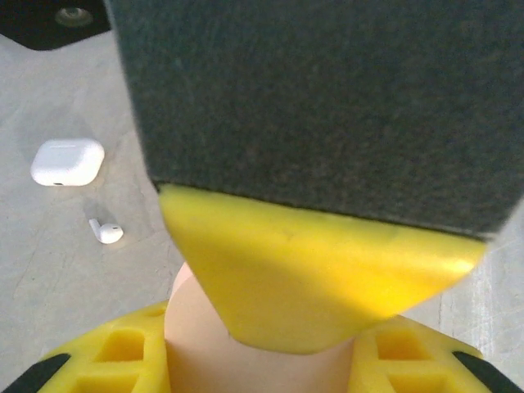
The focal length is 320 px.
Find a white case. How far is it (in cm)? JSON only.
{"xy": [66, 161], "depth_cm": 26.4}
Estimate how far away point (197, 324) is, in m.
0.066
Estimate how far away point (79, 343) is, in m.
0.065
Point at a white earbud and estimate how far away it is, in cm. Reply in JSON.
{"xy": [106, 232], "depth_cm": 23.8}
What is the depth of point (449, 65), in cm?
3.0
